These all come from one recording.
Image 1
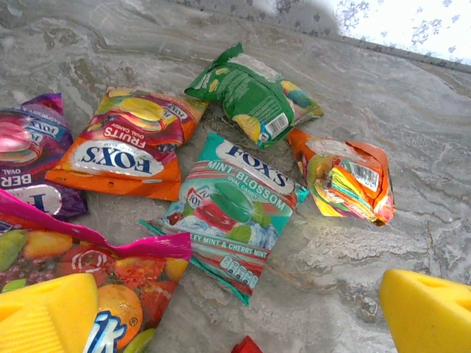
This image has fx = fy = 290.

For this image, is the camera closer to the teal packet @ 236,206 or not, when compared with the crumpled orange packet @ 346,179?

no

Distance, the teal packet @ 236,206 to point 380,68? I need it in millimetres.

355

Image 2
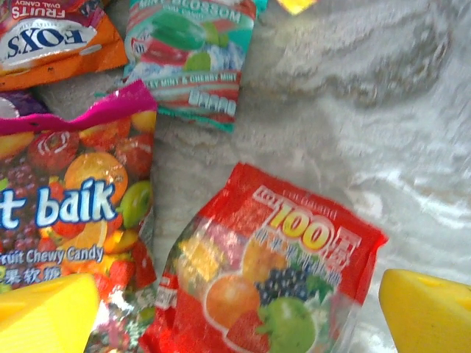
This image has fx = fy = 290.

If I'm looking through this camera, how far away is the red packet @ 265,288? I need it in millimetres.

183

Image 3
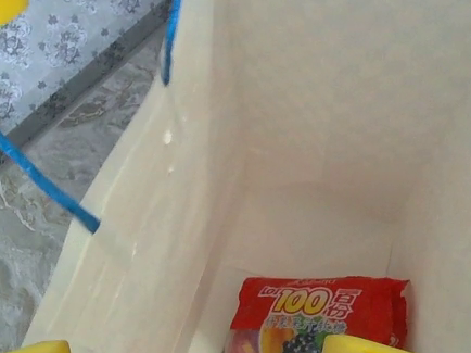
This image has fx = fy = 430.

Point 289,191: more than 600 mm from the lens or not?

no

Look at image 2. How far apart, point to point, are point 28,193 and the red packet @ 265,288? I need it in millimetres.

192

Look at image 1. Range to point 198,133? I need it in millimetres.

366

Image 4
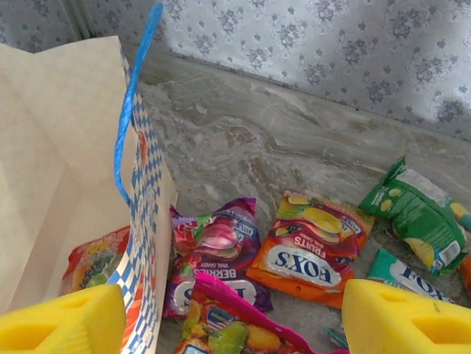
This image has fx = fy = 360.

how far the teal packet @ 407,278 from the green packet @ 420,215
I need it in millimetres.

84

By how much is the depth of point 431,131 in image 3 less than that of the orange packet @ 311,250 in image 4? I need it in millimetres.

152

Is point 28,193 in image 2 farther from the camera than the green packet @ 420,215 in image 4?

no

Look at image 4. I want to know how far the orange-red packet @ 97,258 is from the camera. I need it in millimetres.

397

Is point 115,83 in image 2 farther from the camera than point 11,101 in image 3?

no

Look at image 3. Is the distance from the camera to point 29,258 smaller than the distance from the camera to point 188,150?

no

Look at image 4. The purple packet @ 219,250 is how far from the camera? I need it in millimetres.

449

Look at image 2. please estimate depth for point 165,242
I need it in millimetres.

260

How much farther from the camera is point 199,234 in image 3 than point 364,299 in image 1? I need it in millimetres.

64

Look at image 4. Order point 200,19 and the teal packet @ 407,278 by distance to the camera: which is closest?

teal packet @ 407,278

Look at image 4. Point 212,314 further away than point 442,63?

no

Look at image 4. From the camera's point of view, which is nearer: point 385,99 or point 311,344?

point 311,344

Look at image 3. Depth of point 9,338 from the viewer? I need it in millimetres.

398

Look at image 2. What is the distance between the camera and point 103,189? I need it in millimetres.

216

